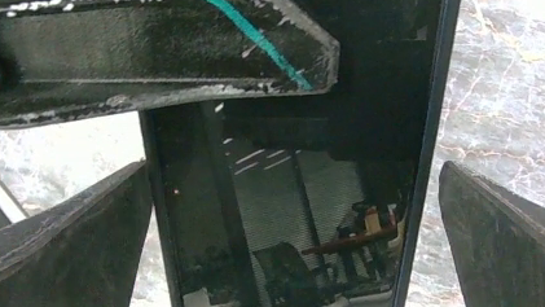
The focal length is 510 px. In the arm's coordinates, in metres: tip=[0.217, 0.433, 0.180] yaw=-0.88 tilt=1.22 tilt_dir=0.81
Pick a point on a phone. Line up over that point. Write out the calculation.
Phone: pixel (288, 198)
Going straight down, the gripper lands at: (295, 174)
Offset right in the picture: about 0.001 m
Offset up in the picture: about -0.008 m
Picture right, in the arm's axes = (cos(yaw), sin(yaw)) = (cos(-0.88), sin(-0.88)) = (0.637, -0.771)
Picture up, in the arm's axes = (-sin(yaw), cos(yaw)) = (0.771, 0.637)
Move = offset right * picture right + offset up * picture up = 0.001 * (0.637, -0.771) + (-0.008) * (0.771, 0.637) = (-0.006, -0.006) m
Goal = tip + move = (0.217, 0.433) + (-0.006, -0.006) = (0.211, 0.427) m
Length of the move = sqrt((-0.006)^2 + (-0.006)^2) = 0.008 m
Already lined up (within 0.02 m)? 0.008 < 0.02, so yes
